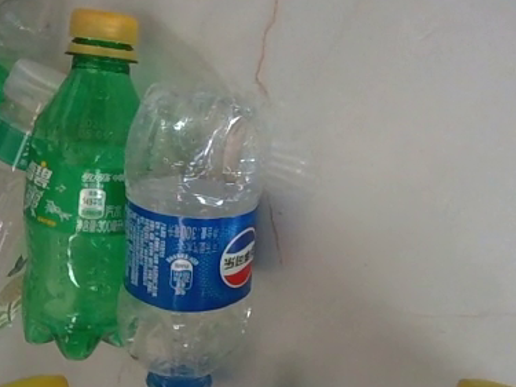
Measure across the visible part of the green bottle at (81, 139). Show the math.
Physical size: about 15.9 cm
Endpoints: (63, 356), (93, 10)
Size in the image = sqrt((93 - 63)^2 + (356 - 10)^2) = 347 px
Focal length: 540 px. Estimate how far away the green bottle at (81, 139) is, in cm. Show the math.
Depth = focal length * physical size / size in the image = 540 * 15.9 / 347 = 24.7 cm
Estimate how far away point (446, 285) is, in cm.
21.9
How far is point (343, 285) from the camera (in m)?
0.24
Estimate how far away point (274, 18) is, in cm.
23.6
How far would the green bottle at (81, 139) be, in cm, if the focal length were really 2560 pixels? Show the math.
Depth = focal length * physical size / size in the image = 2560 * 15.9 / 347 = 117.3 cm
